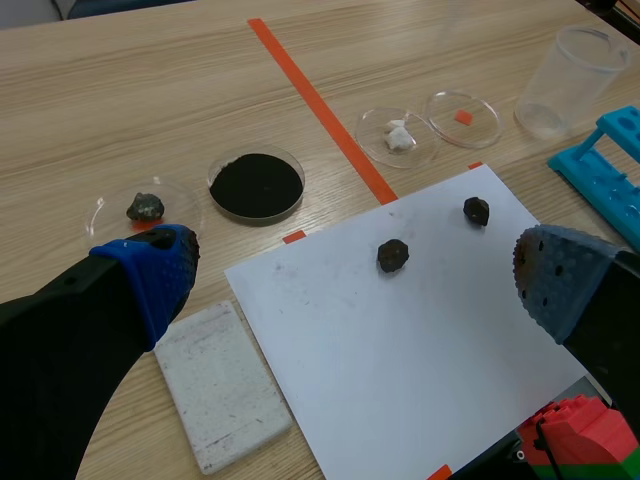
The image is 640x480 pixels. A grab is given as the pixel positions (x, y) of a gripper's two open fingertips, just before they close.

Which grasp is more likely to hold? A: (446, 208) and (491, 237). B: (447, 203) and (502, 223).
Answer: B

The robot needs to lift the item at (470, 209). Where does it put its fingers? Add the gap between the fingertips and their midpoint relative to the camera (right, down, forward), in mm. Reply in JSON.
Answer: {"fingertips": [[453, 200], [497, 229]], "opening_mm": 49, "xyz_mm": [146, -32, 378]}

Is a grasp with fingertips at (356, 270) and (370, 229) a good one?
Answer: No

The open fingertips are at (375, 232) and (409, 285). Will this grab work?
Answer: Yes

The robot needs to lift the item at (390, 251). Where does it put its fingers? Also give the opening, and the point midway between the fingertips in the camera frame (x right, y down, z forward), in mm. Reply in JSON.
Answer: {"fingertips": [[366, 245], [415, 270]], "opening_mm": 47, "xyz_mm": [58, 9, 342]}

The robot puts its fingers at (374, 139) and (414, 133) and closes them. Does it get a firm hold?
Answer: Yes

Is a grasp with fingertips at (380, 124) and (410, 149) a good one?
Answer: No

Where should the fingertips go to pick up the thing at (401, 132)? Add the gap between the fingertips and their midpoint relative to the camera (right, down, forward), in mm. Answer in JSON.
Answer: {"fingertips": [[373, 139], [414, 133]], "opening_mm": 49, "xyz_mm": [77, -119, 423]}

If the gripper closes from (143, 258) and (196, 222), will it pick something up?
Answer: No

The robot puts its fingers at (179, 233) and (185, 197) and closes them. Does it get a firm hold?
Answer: No

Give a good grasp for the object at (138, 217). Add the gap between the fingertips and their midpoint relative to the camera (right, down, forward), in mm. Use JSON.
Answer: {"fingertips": [[120, 231], [173, 199]], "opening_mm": 51, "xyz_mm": [-150, -27, 333]}

